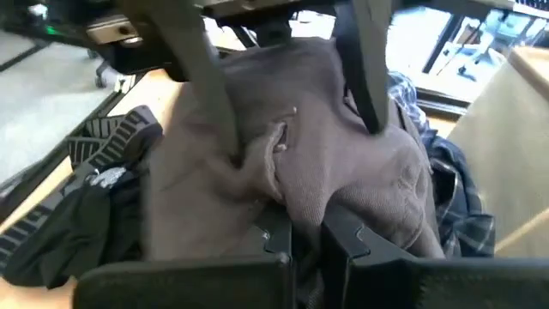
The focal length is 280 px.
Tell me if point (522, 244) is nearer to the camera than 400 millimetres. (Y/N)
Y.

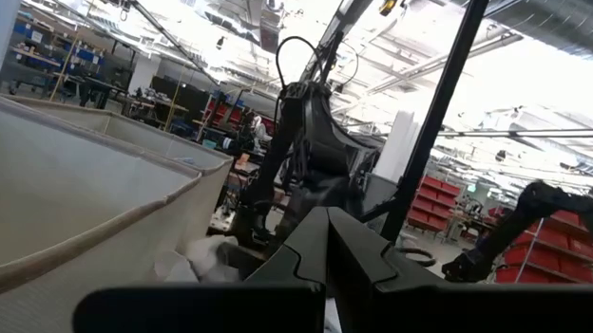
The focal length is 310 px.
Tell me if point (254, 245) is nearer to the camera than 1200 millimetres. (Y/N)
Y.

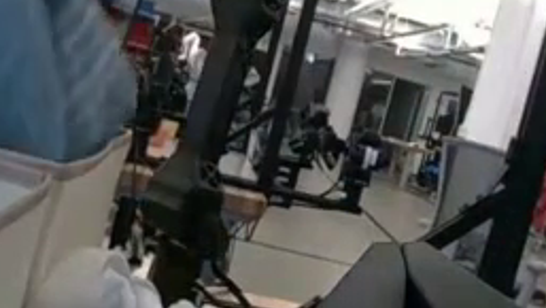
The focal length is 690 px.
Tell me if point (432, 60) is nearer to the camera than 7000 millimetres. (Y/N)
Y.

